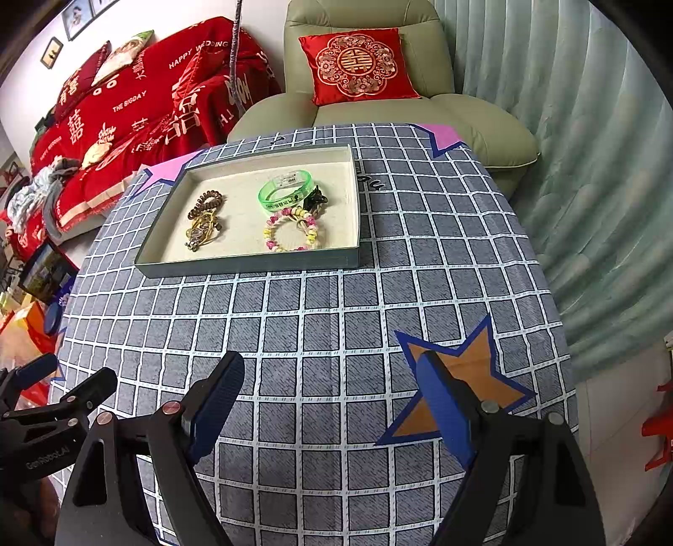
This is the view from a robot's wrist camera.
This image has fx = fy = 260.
* **d(pixel (468, 226), pixel (179, 383)) (millimeters):** 389
* **d(pixel (159, 377), pixel (229, 385)) (millimeters):** 203
* **d(pixel (203, 125), pixel (243, 495)) (millimeters):** 1015
* **pixel (203, 125) camera depth (millimeters):** 714
* **pixel (224, 136)/pixel (229, 385) farther from lens:** pixel (224, 136)
* **depth to pixel (179, 383) (millimeters):** 224
* **depth order pixel (243, 495) vs pixel (468, 226) - farther:** pixel (468, 226)
* **camera range to pixel (159, 377) (millimeters):** 228
